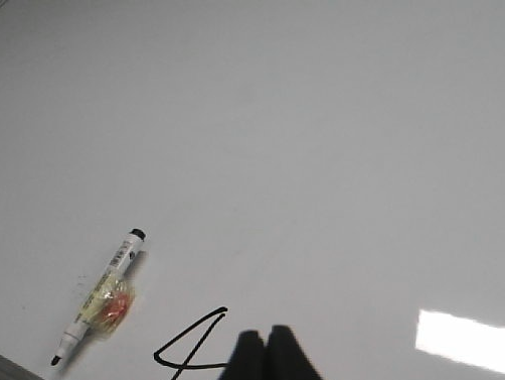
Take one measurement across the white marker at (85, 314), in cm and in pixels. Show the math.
Actual span ≈ 13.1 cm
Edges: (53, 365), (141, 230)
Apparent span = √((141 - 53)² + (365 - 230)²) = 161 px
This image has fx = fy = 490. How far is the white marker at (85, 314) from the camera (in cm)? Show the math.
Distance = focal length × actual span / apparent span = 490 × 13.1 / 161 = 39.9 cm
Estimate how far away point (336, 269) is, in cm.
39.1
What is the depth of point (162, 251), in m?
0.455
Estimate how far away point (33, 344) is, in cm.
43.0
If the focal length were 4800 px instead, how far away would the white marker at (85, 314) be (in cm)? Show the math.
Distance = focal length × actual span / apparent span = 4800 × 13.1 / 161 = 390.6 cm
